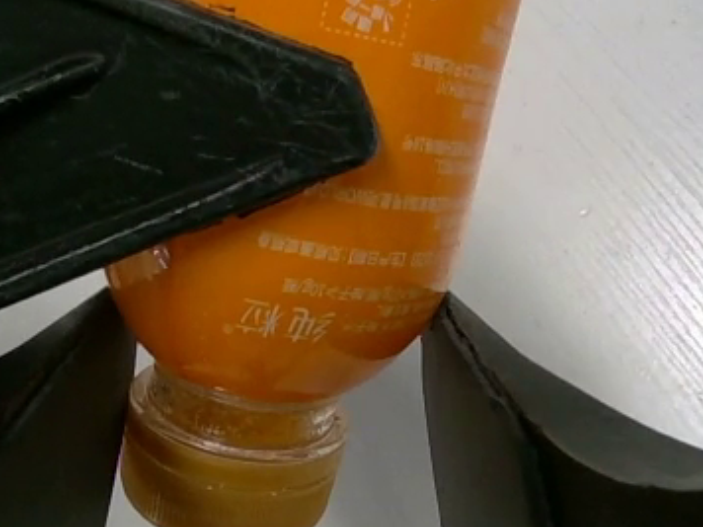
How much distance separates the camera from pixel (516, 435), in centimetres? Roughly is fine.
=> 8 cm.
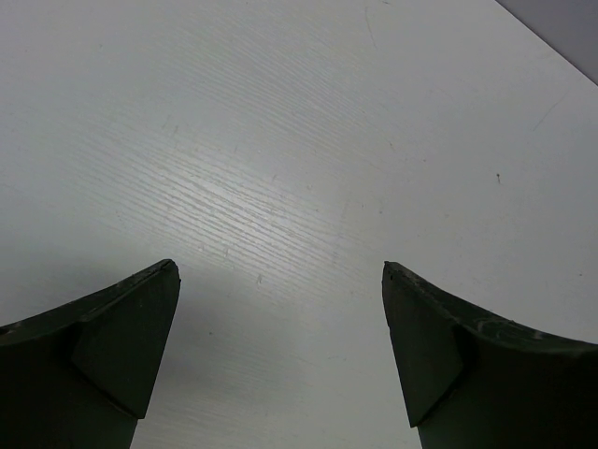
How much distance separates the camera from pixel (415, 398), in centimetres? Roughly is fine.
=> 11 cm.
